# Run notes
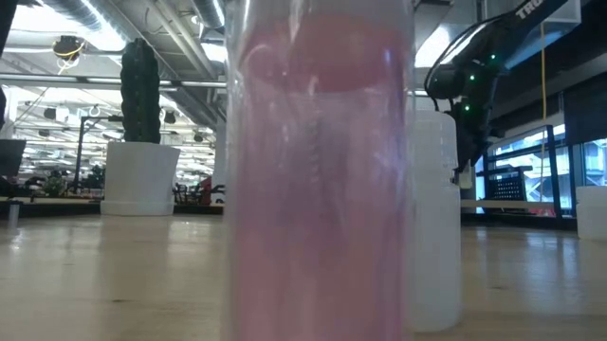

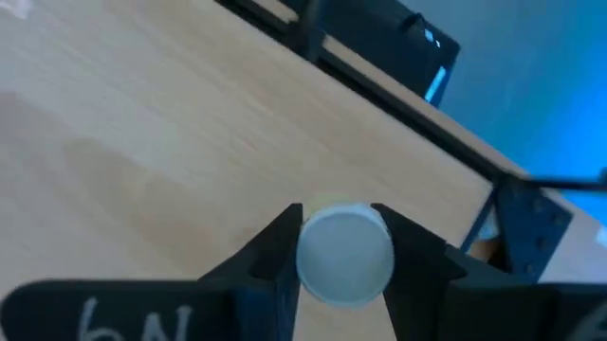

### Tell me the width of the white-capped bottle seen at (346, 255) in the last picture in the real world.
about 2.5 centimeters

